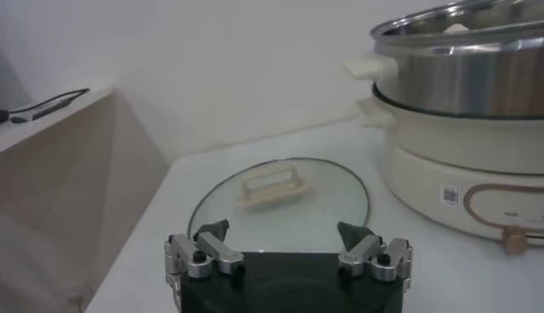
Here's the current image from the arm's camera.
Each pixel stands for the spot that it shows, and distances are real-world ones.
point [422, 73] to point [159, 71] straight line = 53.8cm
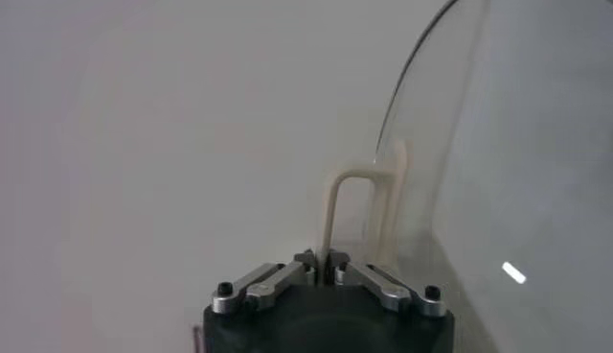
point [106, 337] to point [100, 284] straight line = 10.9cm
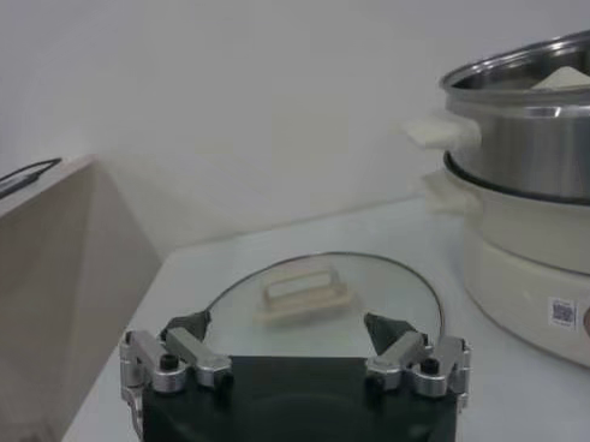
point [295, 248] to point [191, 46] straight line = 34.3cm
